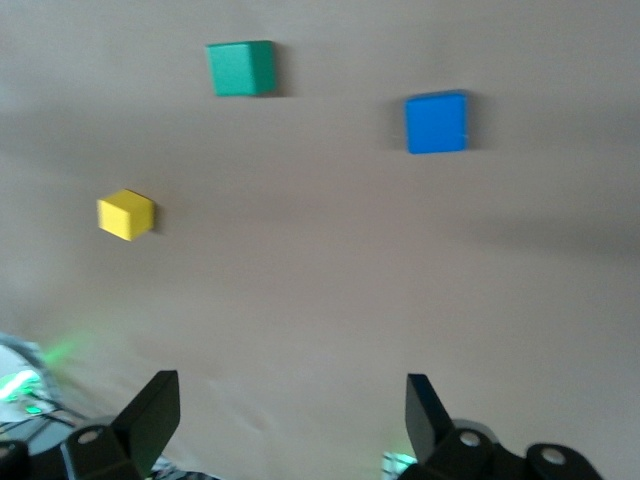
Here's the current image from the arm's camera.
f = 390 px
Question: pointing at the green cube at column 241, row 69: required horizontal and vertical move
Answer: left by 67 mm; up by 203 mm

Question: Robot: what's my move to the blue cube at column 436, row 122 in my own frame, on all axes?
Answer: right by 115 mm; up by 145 mm; forward by 201 mm

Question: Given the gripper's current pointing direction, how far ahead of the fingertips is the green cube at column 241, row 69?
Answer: 243 mm

